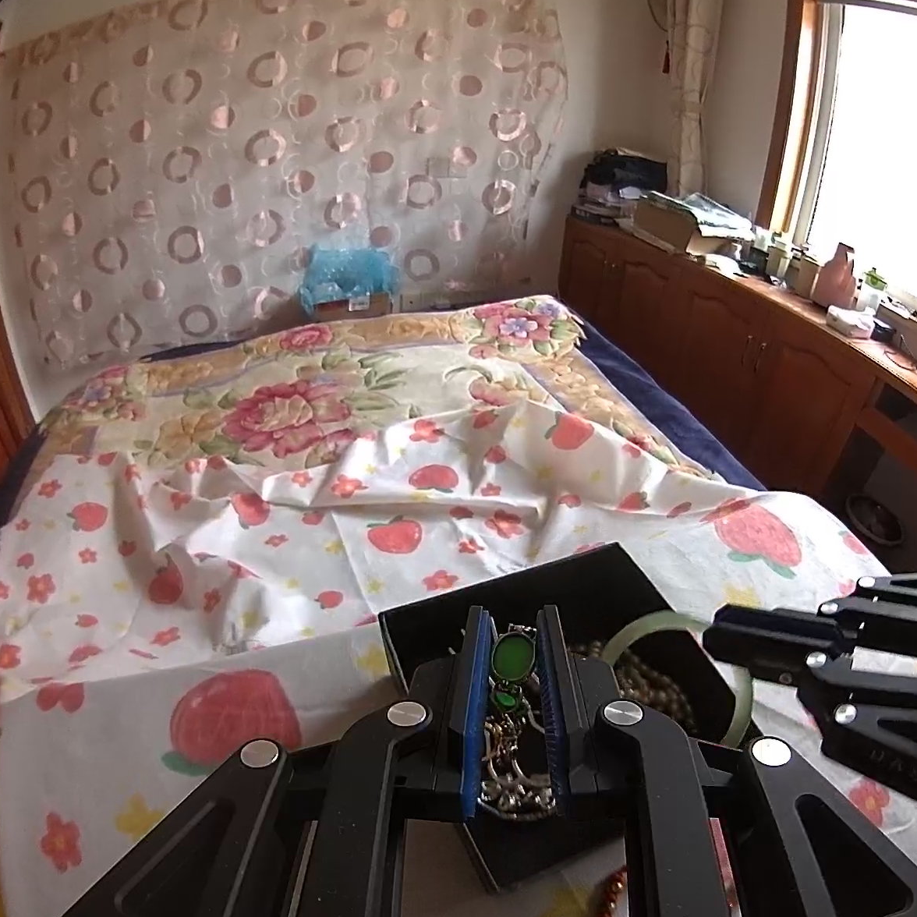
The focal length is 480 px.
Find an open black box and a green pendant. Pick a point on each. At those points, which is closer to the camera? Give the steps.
Open black box: at (593, 584), depth: about 24.5 cm
Green pendant: at (511, 658), depth: about 12.0 cm
Compare the depths: 12.0 < 24.5
Closer to the camera: green pendant
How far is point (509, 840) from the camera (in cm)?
17.4
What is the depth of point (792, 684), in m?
0.142
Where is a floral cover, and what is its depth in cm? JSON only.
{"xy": [281, 408], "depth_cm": 89.7}
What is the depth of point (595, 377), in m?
1.105
